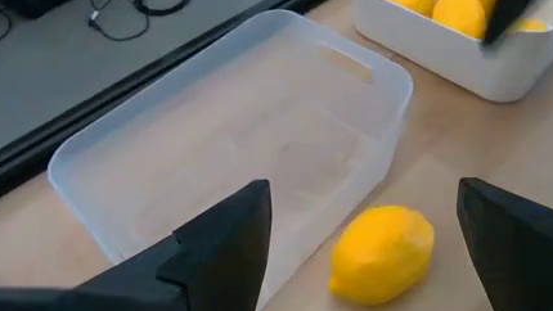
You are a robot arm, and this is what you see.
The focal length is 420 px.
**Depth of pixel (x=338, y=54) from the viewer in millimeters?**
It's roughly 293 mm from the lens.

**pixel (x=48, y=80) or pixel (x=220, y=269) nearer to camera**
Pixel (x=220, y=269) is closest.

**What's the depth of pixel (x=111, y=3) in this frame in millimeters?**
Approximately 2088 mm.

**How far is pixel (x=317, y=144) from where the picture was taken in millimeters?**
It's 334 mm away.

**does the camera sit more than 100 mm from pixel (x=542, y=26)
(yes/no)**
Yes.

**Estimate the distance from the camera to pixel (x=364, y=4). (Unit: millimeters)**
About 368 mm from the camera.

